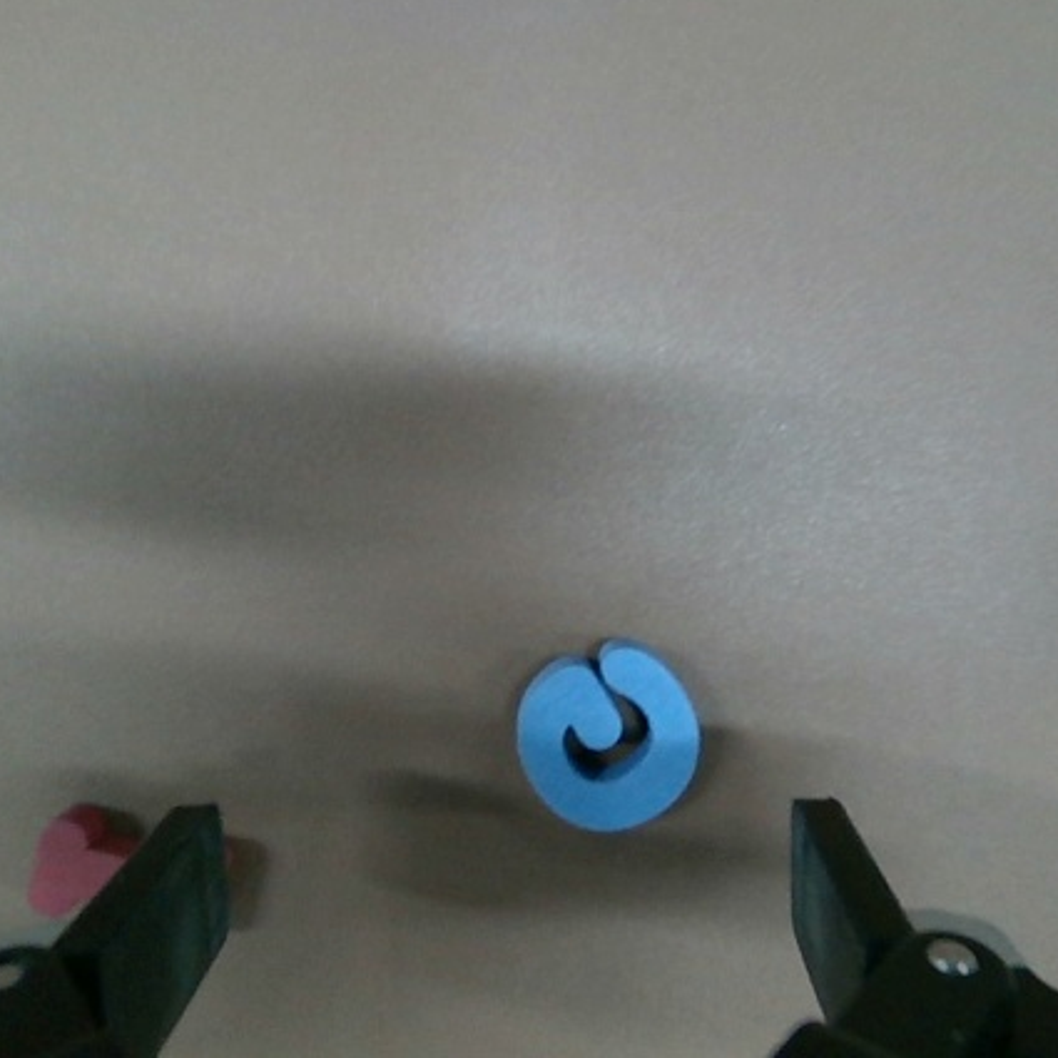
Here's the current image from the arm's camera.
Quick check: width of the round blue letter seen at <608, 735>? -> 1.2 in
Measure how far the round blue letter seen at <608, 735> and the small dark red letter seen at <80, 857> are from each other. -> 3.7 in
